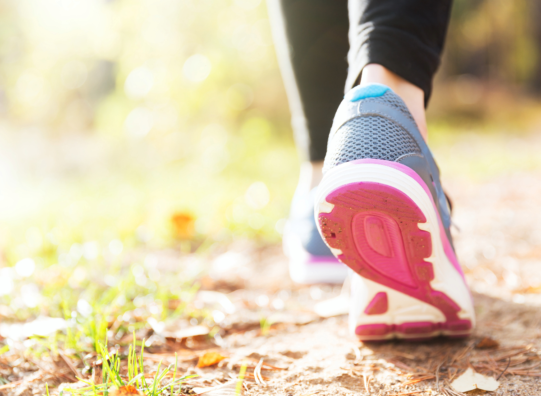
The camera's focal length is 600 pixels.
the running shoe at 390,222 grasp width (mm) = 78
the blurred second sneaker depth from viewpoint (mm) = 552
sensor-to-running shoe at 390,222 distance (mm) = 353
